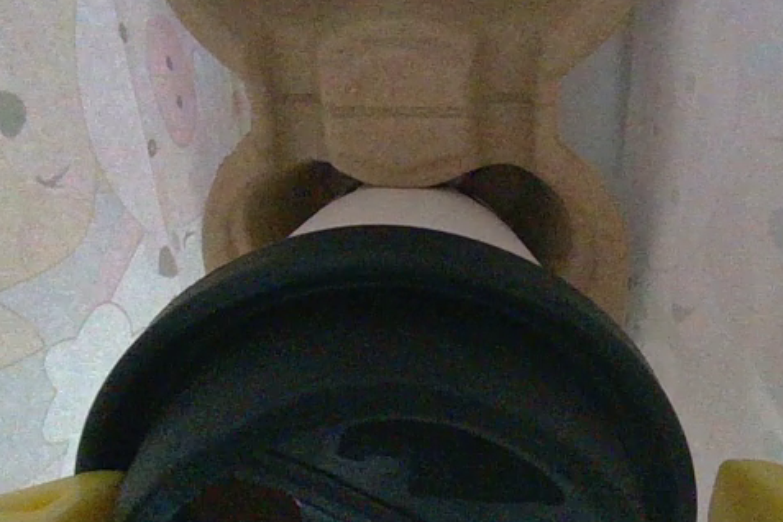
Viewed upside down, would the brown pulp carrier near (384,54) look higher in the photo than the takeout coffee near (384,448)?
no

Moving your eyes downward from the top of the picture, which do you hit first: the brown pulp carrier near (384,54) or the takeout coffee near (384,448)?
the brown pulp carrier

